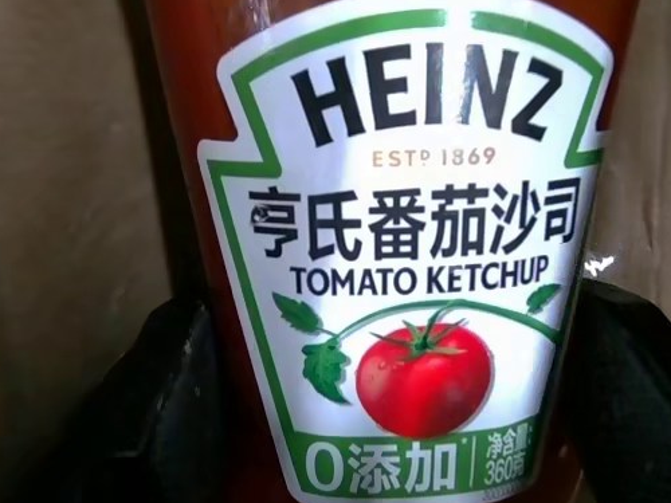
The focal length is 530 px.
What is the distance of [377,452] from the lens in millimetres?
74

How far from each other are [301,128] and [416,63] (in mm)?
15

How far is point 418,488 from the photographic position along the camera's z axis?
0.249ft

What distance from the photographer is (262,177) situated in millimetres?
65

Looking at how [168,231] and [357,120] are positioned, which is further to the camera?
[168,231]

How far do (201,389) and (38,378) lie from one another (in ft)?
0.095

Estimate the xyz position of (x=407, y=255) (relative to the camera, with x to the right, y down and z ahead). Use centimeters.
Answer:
(0.9, 0.0, 6.6)

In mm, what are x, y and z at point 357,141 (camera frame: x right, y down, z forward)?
(3, -13, 62)

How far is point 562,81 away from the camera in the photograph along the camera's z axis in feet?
0.209

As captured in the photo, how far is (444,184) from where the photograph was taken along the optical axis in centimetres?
6.4

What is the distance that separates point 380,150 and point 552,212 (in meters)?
0.025

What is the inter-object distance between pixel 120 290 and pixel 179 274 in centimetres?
1.1

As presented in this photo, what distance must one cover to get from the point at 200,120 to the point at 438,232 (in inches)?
1.28

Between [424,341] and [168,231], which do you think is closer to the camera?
[424,341]

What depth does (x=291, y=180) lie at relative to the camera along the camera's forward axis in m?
0.064

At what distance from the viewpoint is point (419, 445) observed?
2.90 inches

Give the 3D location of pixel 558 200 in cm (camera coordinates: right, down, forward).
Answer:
(2.9, -0.7, 6.8)

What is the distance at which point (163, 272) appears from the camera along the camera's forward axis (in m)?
0.095

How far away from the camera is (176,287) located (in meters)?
0.096

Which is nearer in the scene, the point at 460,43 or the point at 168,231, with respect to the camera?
the point at 460,43
